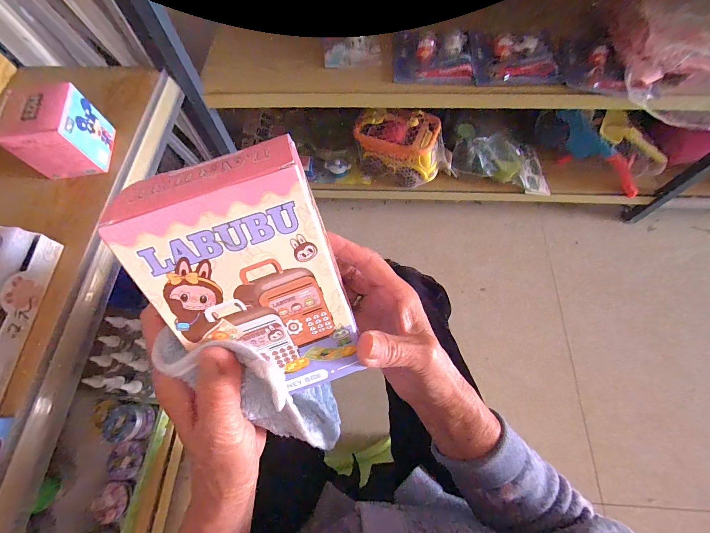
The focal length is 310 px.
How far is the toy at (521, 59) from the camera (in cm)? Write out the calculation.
Opposite edges: (473, 59), (556, 59)
True size ≈ 16.6 cm
Size in pixels = 556 - 473 = 83 px
Distance = focal length × true size / size in pixels = 310 × 16.6 / 83 = 62.0 cm
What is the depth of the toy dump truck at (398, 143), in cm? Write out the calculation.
Opposite edges: (354, 137), (441, 137)
True size ≈ 23.4 cm
Size in pixels = 441 - 354 = 87 px
Distance = focal length × true size / size in pixels = 310 × 23.4 / 87 = 83.4 cm
